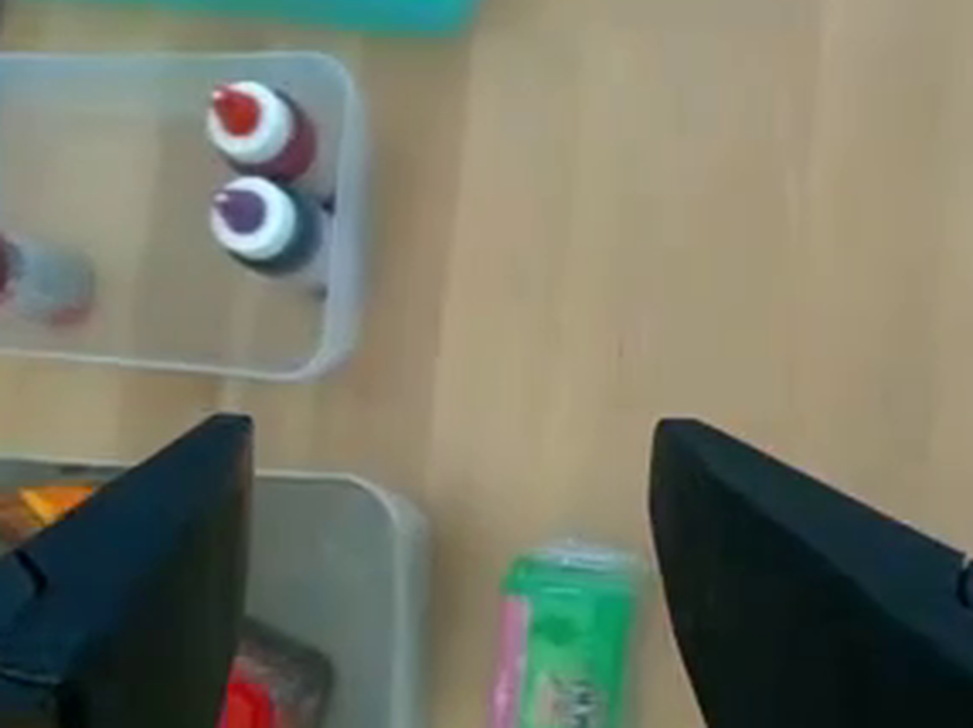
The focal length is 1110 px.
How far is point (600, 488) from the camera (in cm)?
43.6
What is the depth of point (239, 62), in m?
0.434
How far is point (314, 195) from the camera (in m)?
0.430
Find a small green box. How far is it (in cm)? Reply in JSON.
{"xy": [556, 682], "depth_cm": 31.0}
